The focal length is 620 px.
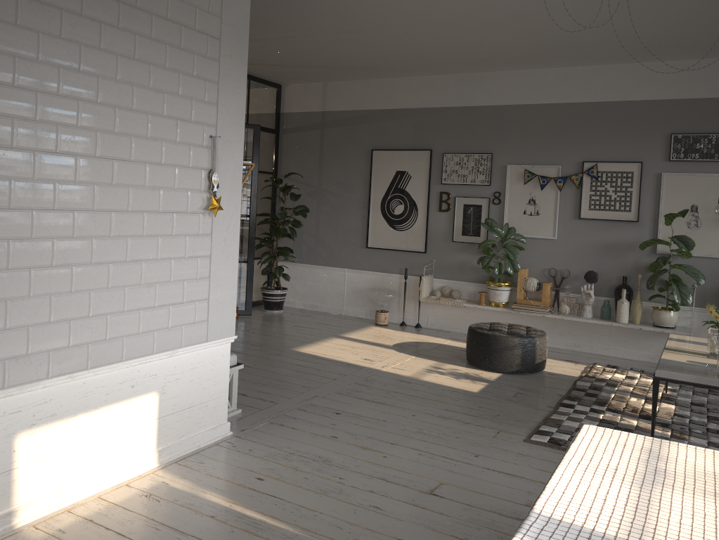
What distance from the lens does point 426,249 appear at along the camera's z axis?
24.4 feet

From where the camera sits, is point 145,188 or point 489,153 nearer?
point 145,188

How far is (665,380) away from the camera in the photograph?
12.4ft

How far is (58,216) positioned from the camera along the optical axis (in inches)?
104

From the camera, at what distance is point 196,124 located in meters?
3.26

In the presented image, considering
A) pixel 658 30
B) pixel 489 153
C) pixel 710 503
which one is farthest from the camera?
pixel 489 153

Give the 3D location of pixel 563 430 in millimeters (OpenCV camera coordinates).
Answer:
(1317, 1033, 4097)

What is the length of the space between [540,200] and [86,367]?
516 centimetres

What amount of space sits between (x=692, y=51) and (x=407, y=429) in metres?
4.42

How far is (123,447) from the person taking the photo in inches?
122

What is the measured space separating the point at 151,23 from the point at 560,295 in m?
5.13

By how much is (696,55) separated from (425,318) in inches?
156

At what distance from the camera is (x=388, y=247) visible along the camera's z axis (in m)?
7.67

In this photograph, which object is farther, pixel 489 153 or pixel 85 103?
pixel 489 153

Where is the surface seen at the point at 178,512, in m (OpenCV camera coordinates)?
(-0.80, 1.07, 2.85)

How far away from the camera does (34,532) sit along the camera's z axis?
2618 mm

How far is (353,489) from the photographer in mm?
3158

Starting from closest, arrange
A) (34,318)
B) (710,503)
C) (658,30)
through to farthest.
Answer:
(710,503), (34,318), (658,30)

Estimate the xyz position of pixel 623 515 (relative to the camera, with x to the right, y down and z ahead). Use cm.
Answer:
(55, 51, 134)

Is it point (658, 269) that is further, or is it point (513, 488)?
point (658, 269)

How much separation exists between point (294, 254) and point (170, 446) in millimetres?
4594

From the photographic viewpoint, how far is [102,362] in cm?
292

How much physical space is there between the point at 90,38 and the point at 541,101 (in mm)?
5169
